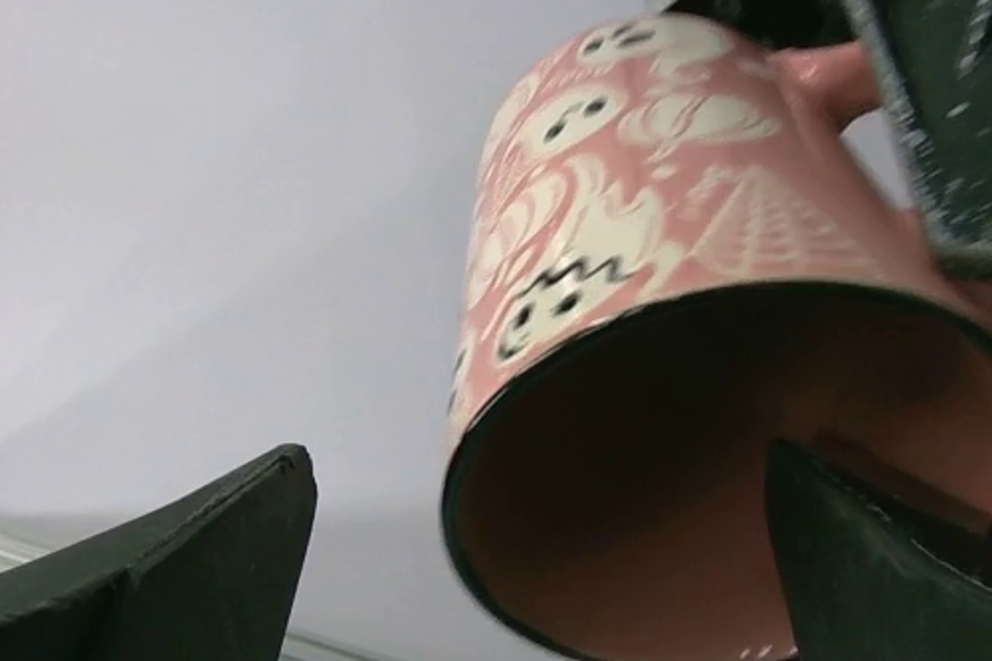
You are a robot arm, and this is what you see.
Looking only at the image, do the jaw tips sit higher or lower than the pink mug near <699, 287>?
Lower
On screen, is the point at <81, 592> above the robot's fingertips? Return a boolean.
False
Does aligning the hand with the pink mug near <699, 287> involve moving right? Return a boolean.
True
